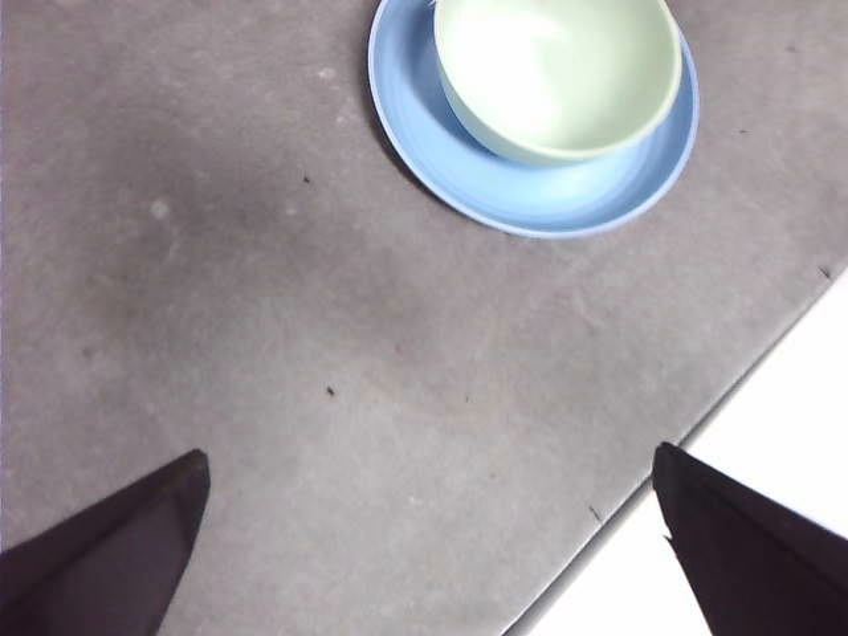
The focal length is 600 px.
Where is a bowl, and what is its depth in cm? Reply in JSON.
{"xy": [554, 82], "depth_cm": 38.7}
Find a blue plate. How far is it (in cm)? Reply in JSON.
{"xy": [587, 198], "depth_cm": 36.8}
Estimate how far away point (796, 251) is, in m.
0.39
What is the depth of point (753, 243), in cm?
38.5
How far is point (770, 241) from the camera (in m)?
0.39
